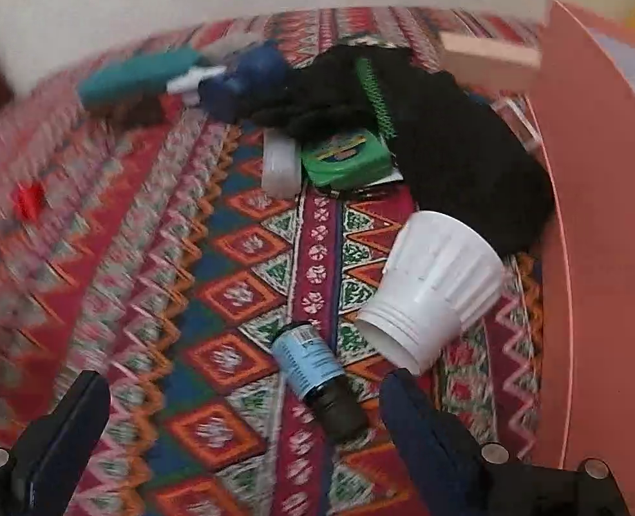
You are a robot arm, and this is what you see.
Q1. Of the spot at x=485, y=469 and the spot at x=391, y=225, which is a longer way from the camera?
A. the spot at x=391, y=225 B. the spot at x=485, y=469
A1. A

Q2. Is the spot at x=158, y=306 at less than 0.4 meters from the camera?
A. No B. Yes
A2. B

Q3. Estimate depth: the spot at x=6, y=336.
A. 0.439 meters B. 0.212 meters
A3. B

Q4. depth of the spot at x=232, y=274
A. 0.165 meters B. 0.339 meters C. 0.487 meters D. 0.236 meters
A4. D

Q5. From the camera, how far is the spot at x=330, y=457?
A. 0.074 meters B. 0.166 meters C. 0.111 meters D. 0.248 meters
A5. B

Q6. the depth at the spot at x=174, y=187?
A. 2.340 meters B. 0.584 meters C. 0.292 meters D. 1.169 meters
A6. C

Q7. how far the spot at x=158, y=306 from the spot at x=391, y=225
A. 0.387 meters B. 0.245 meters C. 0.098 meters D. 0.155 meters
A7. D

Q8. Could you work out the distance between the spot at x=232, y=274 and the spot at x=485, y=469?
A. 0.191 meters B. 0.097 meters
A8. A

